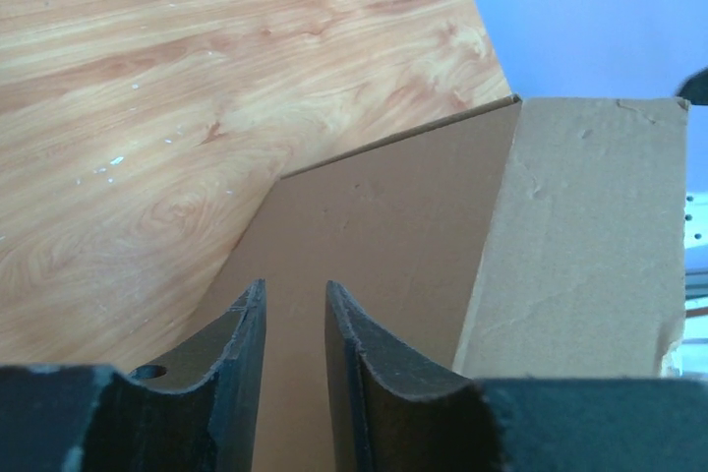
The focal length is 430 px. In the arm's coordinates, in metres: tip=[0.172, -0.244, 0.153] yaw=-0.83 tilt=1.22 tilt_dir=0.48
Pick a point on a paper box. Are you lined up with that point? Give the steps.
Paper box: at (563, 226)
Going straight down, the gripper lands at: (159, 313)
Error right in the picture: about 0.078 m
Error up in the picture: about 0.023 m
Picture right, in the arm's axes = (cos(yaw), sin(yaw)) = (cos(-0.83), sin(-0.83)) = (0.675, -0.738)
Picture up, in the arm's axes = (-sin(yaw), cos(yaw)) = (0.738, 0.675)
Move = error right * picture right + error up * picture up = 0.078 * (0.675, -0.738) + 0.023 * (0.738, 0.675) = (0.070, -0.042) m
Target = tip + move = (0.172, -0.244) + (0.070, -0.042) = (0.242, -0.286) m
Length of the move = sqrt(0.070^2 + (-0.042)^2) = 0.082 m
Lined up (within 0.02 m)? 0.082 >= 0.02, so no
